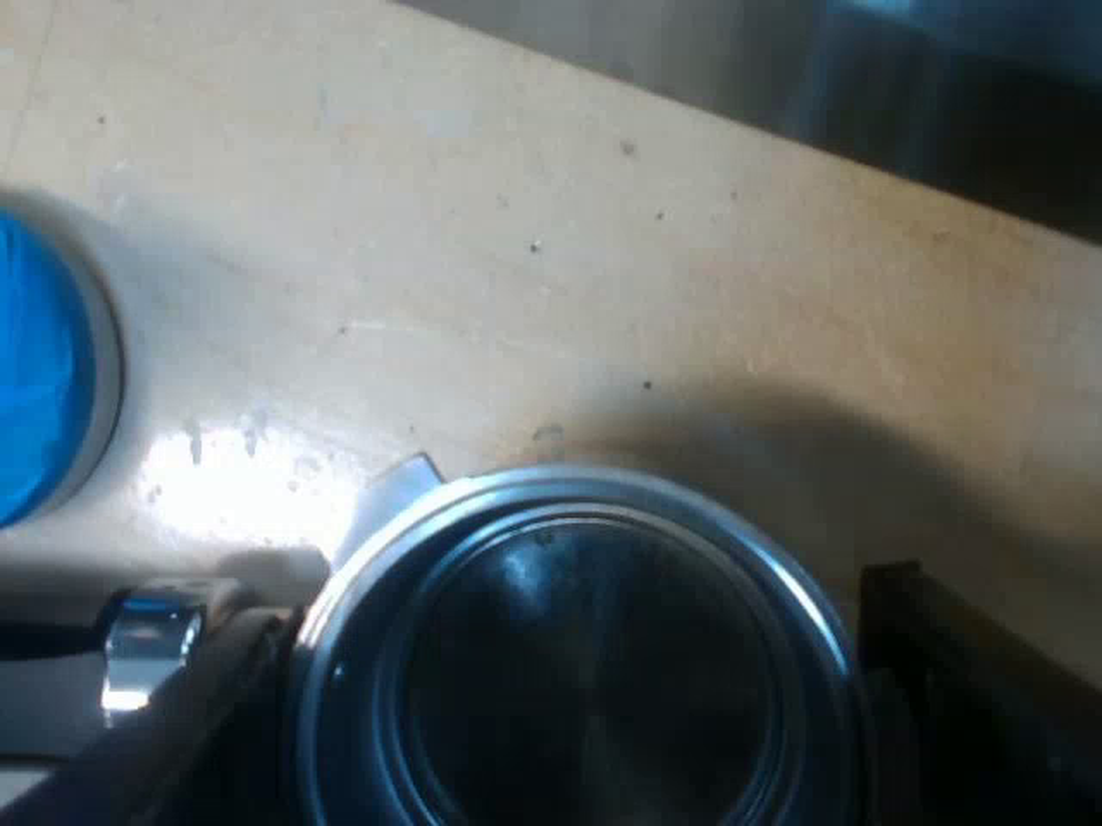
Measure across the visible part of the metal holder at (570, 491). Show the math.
Actual span ≈ 5.5 cm
Edge pixels: (297, 645), (851, 645)
Span in pixels = 851 - 297 = 554 px
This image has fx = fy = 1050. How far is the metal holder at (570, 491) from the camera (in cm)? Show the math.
Distance from the camera = focal length * actual span / span in pixels = 1050 * 5.5 / 554 = 10.4 cm
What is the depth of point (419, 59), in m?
0.143
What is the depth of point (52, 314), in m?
0.143
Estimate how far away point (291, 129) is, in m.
0.147
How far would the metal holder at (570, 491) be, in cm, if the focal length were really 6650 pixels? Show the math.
Distance from the camera = focal length * actual span / span in pixels = 6650 * 5.5 / 554 = 66.0 cm
